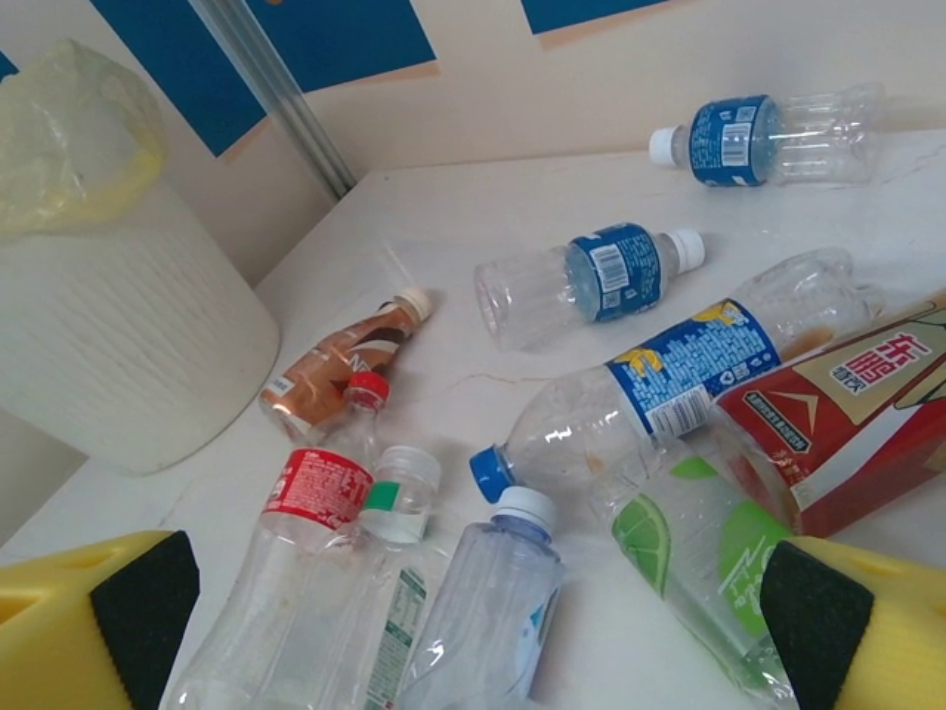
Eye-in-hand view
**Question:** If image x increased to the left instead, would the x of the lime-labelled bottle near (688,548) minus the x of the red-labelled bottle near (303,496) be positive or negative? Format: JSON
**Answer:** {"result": "negative"}

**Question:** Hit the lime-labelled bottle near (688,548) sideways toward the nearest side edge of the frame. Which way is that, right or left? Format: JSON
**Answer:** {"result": "right"}

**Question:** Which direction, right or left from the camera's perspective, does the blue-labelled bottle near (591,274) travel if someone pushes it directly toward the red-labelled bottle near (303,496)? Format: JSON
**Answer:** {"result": "left"}

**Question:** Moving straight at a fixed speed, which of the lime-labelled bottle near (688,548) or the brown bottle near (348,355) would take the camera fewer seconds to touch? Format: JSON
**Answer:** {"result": "the lime-labelled bottle"}

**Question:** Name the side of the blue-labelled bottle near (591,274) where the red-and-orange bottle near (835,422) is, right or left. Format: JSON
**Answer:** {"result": "right"}

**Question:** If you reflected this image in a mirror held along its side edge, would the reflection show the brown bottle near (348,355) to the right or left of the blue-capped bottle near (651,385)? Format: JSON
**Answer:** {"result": "right"}

